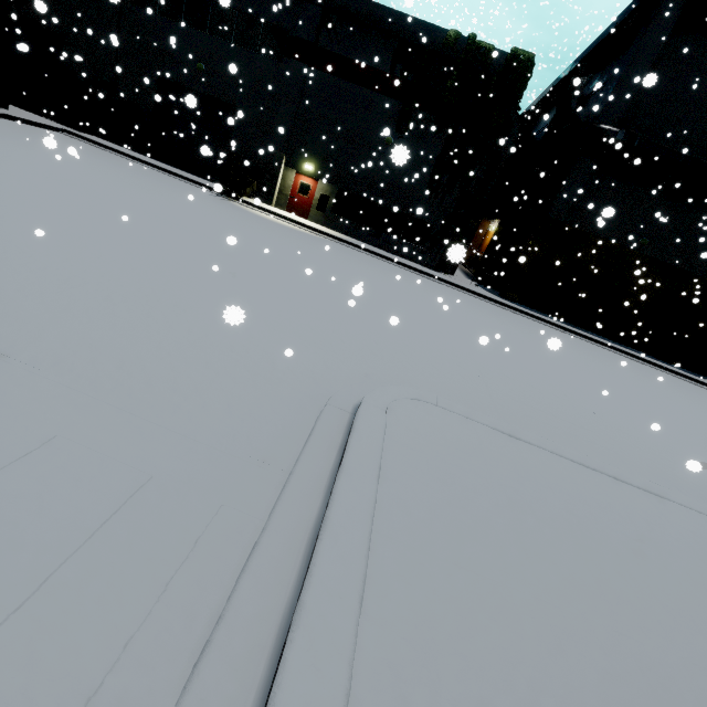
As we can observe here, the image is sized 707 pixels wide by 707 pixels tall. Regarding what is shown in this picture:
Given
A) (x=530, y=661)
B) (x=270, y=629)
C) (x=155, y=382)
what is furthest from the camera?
(x=155, y=382)

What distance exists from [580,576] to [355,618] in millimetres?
2201

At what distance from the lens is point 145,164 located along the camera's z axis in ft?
65.4

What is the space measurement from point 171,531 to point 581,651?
2.93 meters

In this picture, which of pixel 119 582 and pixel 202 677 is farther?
pixel 119 582

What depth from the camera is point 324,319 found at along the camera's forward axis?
24.5ft

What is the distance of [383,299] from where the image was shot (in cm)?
1105

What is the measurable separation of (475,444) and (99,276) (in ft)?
20.0

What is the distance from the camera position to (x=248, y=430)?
3613 mm

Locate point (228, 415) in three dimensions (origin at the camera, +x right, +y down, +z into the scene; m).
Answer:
(-1.31, 0.65, 3.70)

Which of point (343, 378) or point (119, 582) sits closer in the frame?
point (119, 582)

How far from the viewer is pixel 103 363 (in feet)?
12.3

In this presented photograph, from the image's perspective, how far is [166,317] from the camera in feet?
16.8

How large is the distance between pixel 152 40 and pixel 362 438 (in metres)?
27.1

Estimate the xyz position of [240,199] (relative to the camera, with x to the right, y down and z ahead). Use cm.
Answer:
(-595, -809, 1856)

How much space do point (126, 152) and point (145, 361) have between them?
22110mm

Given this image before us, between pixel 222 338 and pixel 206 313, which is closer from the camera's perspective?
pixel 222 338

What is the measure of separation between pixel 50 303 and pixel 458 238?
1994cm

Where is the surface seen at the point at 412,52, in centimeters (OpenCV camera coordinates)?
(303, -1543, 1812)

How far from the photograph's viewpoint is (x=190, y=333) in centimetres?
497

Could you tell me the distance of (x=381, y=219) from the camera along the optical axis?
69.9ft

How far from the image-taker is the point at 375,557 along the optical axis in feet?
8.23

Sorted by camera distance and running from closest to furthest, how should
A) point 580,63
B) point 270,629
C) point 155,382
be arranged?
point 270,629 < point 155,382 < point 580,63
